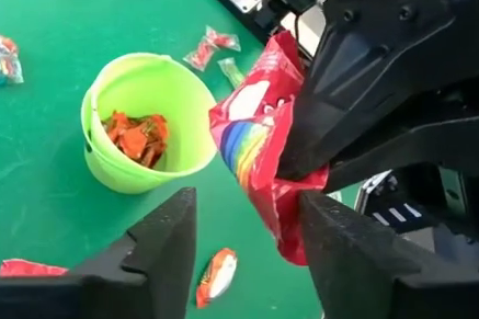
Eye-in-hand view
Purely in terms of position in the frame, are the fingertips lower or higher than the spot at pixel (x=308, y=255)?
higher
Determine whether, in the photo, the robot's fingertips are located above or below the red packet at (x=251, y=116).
below
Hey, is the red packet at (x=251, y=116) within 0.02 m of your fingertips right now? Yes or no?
no
